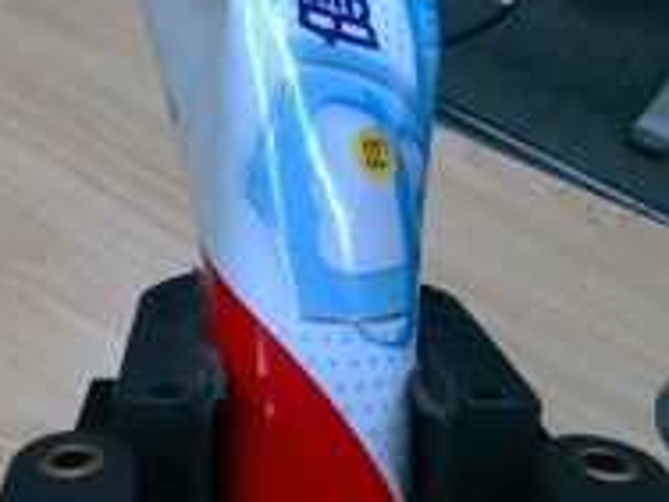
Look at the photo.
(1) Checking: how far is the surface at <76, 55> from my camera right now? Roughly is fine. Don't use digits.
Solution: four hundred twenty-six millimetres
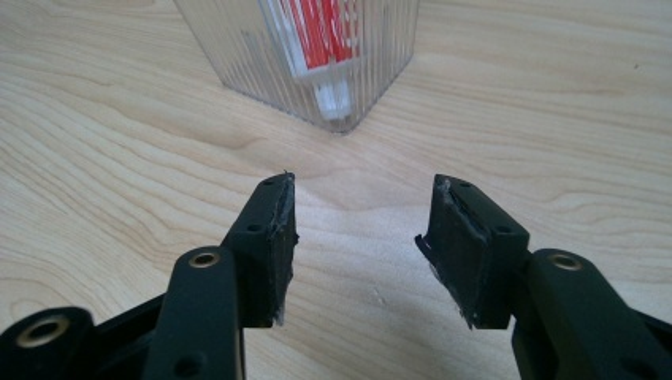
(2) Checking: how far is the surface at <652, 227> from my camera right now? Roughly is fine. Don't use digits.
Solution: one hundred thirty-eight millimetres
